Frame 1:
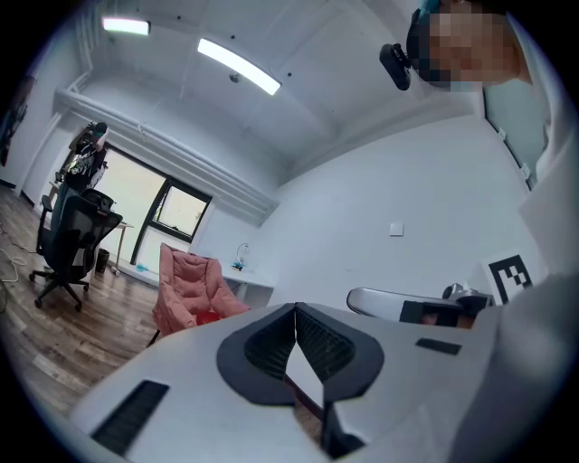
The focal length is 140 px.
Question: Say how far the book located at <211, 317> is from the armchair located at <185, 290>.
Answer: around 1.0 ft

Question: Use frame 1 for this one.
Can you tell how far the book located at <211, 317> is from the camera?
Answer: around 2.8 ft

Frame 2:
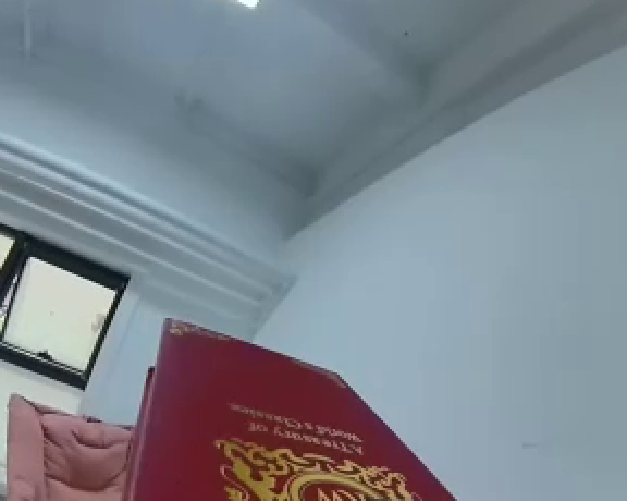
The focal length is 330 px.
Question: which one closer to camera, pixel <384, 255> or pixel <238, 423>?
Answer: pixel <238, 423>

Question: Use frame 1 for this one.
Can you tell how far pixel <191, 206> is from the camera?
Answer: around 7.2 ft

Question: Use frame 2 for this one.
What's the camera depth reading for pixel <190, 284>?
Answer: around 7.8 ft

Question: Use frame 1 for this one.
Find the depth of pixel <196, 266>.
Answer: around 3.4 ft

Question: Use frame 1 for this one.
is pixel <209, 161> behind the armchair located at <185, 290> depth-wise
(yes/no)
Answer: yes

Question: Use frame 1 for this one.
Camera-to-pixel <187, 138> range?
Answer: around 5.6 ft

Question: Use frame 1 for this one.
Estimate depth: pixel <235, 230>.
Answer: around 7.9 ft

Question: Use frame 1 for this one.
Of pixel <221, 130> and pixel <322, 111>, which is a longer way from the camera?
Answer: pixel <221, 130>

